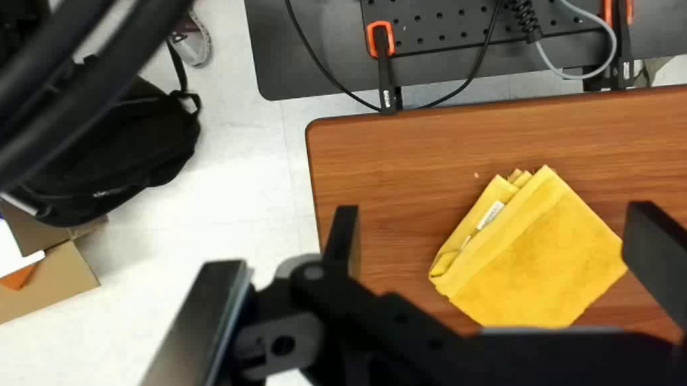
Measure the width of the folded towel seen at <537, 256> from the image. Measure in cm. Roughly 18.8 cm
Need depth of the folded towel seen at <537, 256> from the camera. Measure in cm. Roughly 56.7 cm
